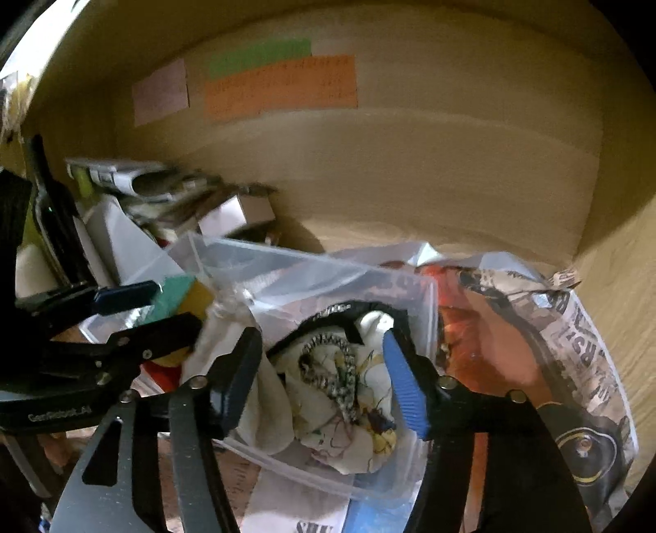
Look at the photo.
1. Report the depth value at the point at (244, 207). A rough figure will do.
approx. 11 in
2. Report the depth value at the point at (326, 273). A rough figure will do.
approx. 9 in
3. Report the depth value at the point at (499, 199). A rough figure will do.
approx. 9 in
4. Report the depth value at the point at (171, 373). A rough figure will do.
approx. 5 in
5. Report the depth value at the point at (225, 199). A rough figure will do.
approx. 11 in
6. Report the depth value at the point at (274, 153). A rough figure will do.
approx. 11 in
